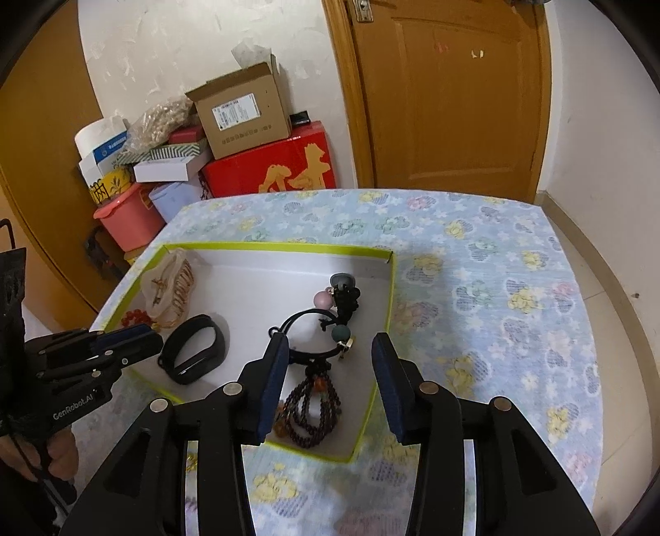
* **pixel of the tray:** (258, 292)
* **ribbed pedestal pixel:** not in this picture
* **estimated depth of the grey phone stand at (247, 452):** grey phone stand not found
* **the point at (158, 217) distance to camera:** 29.2 inches
